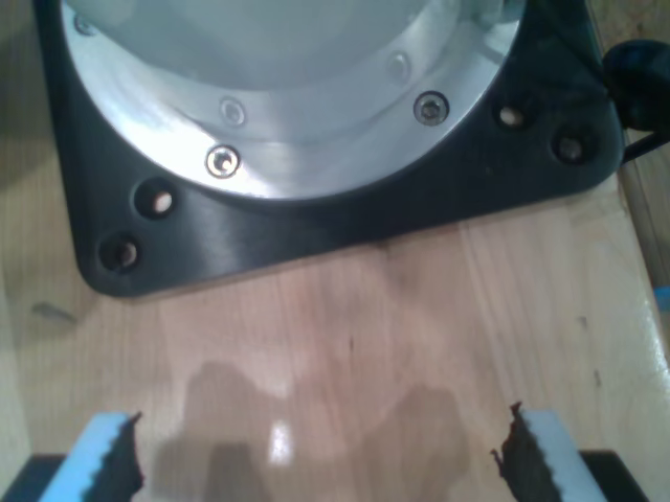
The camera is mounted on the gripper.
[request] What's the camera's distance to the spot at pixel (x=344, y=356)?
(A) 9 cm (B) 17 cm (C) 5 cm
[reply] B
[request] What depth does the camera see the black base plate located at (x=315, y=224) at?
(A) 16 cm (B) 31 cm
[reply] A
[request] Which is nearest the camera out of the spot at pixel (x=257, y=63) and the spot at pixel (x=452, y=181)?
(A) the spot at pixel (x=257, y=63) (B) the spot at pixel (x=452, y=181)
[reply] A
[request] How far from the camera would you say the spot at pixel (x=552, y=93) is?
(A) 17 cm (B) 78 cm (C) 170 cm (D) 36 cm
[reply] A
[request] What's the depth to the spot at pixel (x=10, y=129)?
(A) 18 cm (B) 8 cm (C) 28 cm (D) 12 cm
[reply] A
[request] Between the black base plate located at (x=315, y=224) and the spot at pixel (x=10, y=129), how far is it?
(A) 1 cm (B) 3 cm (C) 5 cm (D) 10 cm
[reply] D
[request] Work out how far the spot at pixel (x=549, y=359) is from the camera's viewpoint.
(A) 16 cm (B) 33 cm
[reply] A
